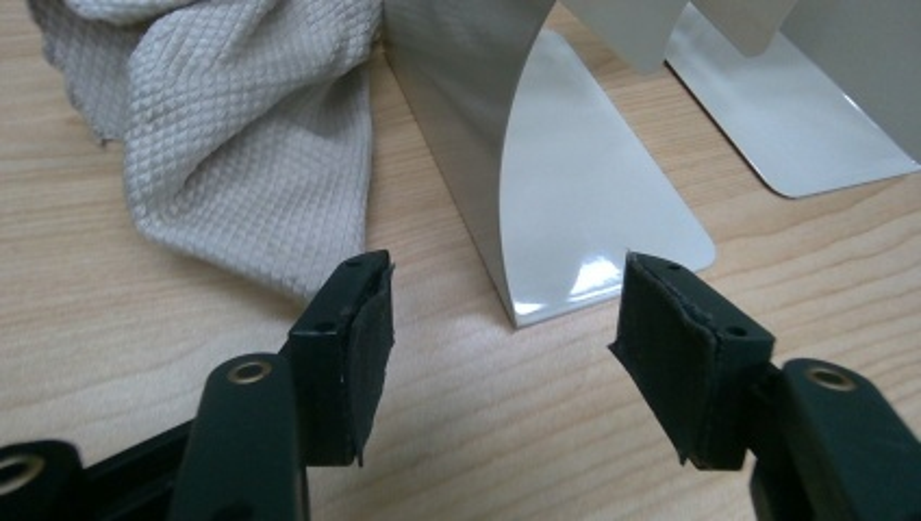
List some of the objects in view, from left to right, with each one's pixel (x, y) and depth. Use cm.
- gray cloth: [244, 126]; 14.2 cm
- gray metal bookend: [826, 96]; 23.2 cm

